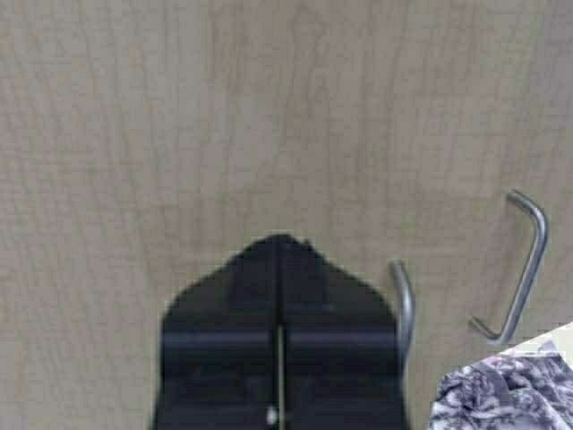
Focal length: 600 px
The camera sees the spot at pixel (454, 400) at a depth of 734 mm.
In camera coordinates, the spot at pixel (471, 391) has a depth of 734 mm.
